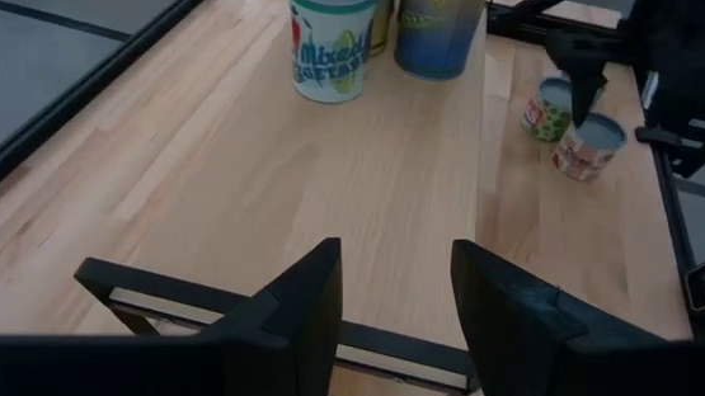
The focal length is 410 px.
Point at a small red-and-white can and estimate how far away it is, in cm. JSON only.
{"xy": [590, 144], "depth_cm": 47.2}
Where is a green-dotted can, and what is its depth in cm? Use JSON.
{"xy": [548, 112], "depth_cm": 51.4}
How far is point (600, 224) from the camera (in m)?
0.467
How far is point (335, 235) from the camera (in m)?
0.259
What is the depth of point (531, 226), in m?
0.458
